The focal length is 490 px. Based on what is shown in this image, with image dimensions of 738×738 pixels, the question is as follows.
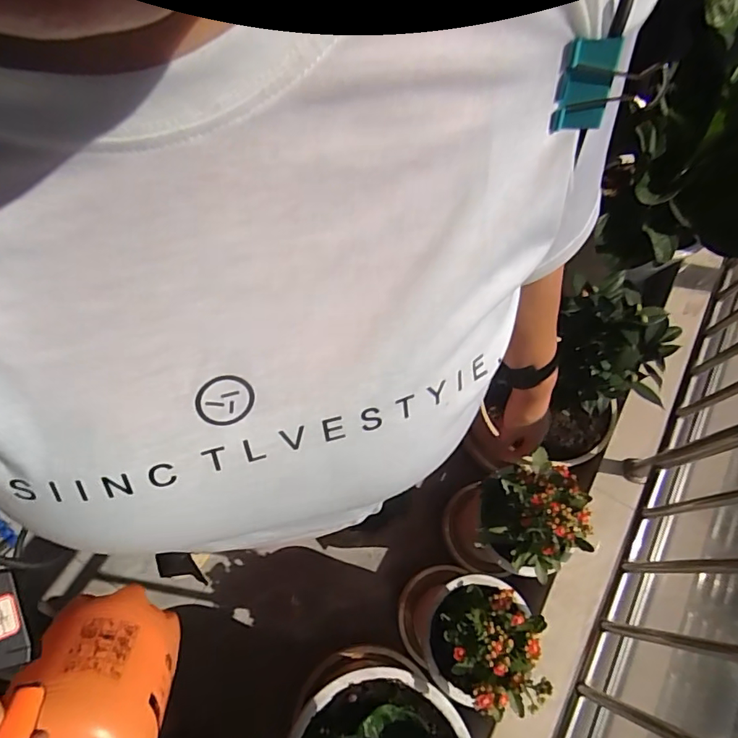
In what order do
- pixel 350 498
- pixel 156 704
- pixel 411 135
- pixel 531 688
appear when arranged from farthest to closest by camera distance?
1. pixel 531 688
2. pixel 156 704
3. pixel 350 498
4. pixel 411 135

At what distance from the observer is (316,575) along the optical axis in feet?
4.373

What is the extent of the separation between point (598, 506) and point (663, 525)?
0.140m

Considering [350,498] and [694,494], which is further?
[694,494]

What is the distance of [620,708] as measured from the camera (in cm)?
79.8

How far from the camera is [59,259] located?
162 mm

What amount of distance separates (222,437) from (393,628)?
119.3 cm

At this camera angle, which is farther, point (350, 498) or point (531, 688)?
point (531, 688)

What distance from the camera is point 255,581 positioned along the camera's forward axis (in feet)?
4.303

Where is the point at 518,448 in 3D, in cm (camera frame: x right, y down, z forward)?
(20.4, 10.9, 67.0)

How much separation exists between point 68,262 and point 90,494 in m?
0.101

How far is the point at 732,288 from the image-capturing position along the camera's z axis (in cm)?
139.7

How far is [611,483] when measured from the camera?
113.6cm

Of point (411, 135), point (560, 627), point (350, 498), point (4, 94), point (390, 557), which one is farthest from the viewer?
point (390, 557)

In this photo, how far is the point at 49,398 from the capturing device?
18.4 centimetres

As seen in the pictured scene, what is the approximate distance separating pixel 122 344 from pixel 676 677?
3.775 feet

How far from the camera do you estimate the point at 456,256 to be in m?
0.208

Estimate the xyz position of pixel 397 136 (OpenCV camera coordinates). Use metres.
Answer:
(0.010, -0.083, 0.174)

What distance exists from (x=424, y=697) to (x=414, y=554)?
0.465m

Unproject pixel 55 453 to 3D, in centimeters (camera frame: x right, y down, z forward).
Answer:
(-12.5, 3.4, 19.5)

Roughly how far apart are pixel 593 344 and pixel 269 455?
0.868m

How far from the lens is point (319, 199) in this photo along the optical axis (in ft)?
0.577
